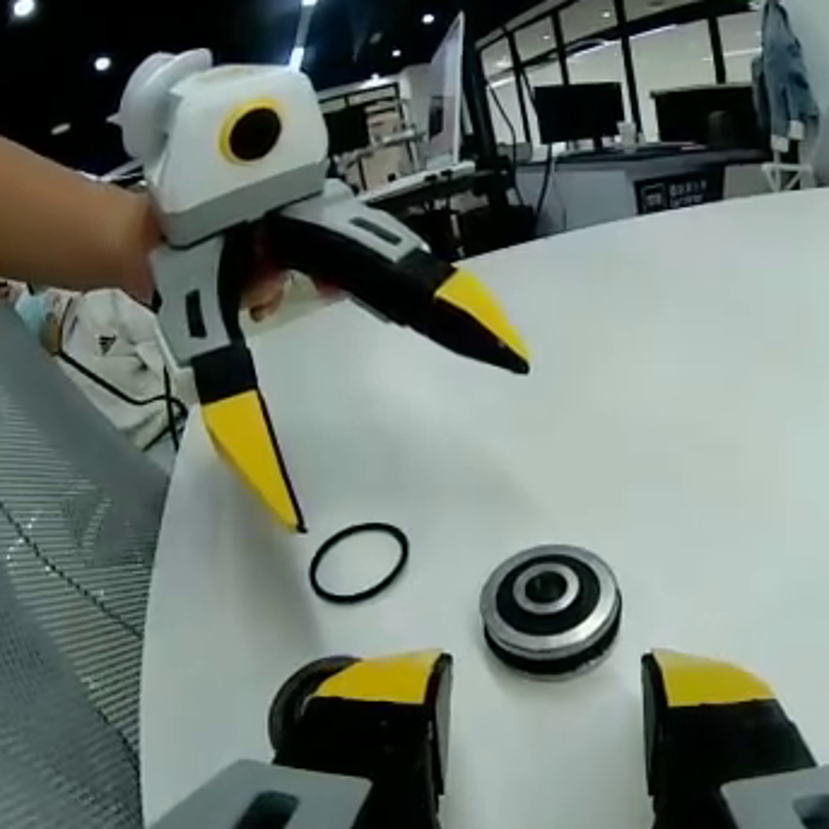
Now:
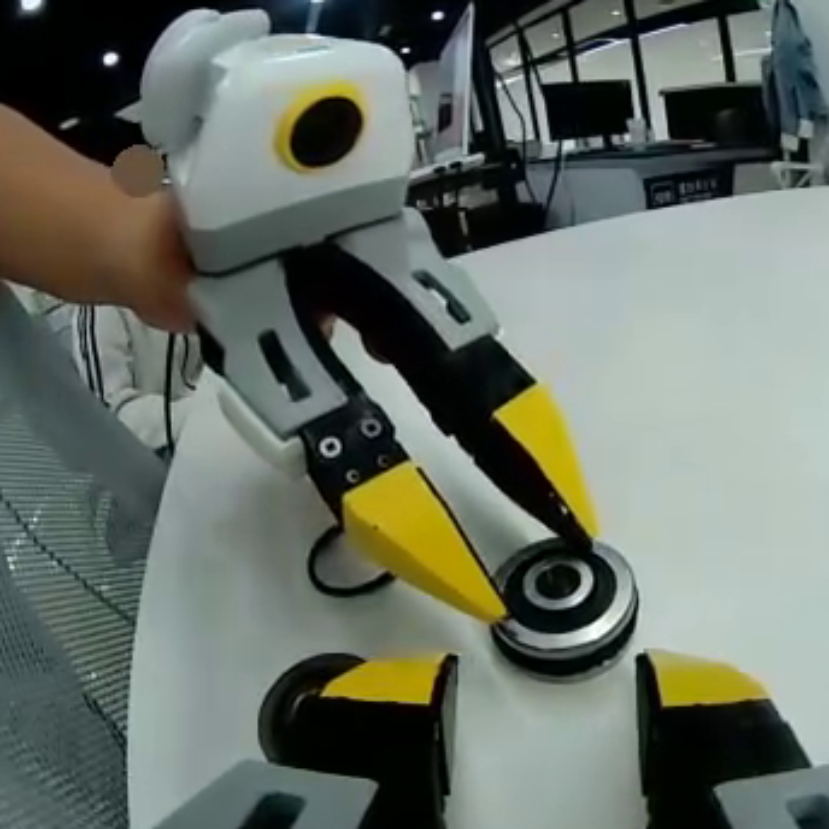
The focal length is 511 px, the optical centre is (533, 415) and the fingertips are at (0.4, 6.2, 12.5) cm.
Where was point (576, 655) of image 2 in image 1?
[564, 656]
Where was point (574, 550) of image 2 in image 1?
[561, 557]
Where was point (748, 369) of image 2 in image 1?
[733, 377]
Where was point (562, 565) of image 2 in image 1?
[549, 571]
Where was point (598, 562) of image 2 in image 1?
[583, 568]
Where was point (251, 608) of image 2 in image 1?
[257, 615]
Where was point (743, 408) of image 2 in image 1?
[727, 415]
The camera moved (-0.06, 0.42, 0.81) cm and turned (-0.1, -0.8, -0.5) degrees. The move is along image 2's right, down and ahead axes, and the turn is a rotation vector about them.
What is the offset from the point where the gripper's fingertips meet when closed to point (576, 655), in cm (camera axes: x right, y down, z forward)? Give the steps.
Match in image 1: (564, 656)
Lens distortion: too large to triangulate
Depth ≈ 12.3 cm
Right of the camera ≈ 1.1 cm
Down from the camera ≈ 6.3 cm
Offset = (right, down, depth) − fingertips = (1.1, 6.3, 12.3) − (0.4, 6.2, 12.5) = (0.7, 0.1, -0.2) cm
Between the fingers? yes
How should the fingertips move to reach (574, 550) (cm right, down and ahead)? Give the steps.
Match in image 1: (561, 557)
Lens distortion: small
Without the rotation = (561, 557) rotated by (0.1, 0.8, 0.5) degrees = (567, 556)
Shift in x = 567 − 574 = -7 px, too small to triangulate
Depth ≈ 14.4 cm
Right of the camera = (x − centre x) × depth / focal length = (574 − 533) × 14.4 / 511 = 1.2 cm
Down from the camera = (y − centre y) × depth / focal length = (550 − 415) × 14.4 / 511 = 3.8 cm
Offset = (right, down, depth) − fingertips = (1.2, 3.8, 14.4) − (0.4, 6.2, 12.5) = (0.8, -2.4, 1.9) cm
Between the fingers? no
